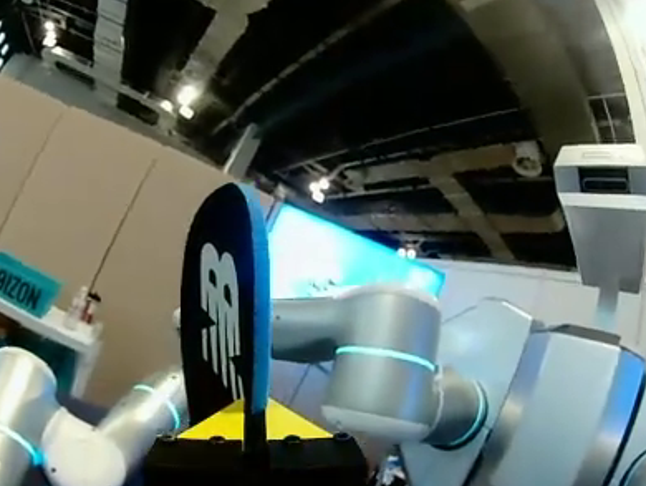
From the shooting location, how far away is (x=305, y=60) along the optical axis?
5.187 metres

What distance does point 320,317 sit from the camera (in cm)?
44.6

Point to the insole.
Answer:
(229, 311)

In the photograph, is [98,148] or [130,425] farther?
[98,148]

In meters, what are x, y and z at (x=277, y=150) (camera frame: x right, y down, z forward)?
(-0.929, -1.994, 7.296)

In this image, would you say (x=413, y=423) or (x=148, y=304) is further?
(x=148, y=304)

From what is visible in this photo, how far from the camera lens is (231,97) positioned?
20.940ft

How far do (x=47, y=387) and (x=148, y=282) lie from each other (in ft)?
5.614

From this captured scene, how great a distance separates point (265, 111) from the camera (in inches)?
254.59

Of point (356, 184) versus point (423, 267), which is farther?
point (356, 184)

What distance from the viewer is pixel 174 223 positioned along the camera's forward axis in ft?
6.401

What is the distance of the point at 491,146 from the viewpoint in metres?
5.193

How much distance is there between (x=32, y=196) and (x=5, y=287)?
29.44 inches

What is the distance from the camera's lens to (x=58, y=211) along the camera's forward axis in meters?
1.635

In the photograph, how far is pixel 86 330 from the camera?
142.9cm

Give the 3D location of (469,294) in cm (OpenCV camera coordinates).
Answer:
(130.4, 42.3, 287.6)

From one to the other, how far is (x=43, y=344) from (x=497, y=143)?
19.960 ft

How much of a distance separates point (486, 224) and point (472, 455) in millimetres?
7158
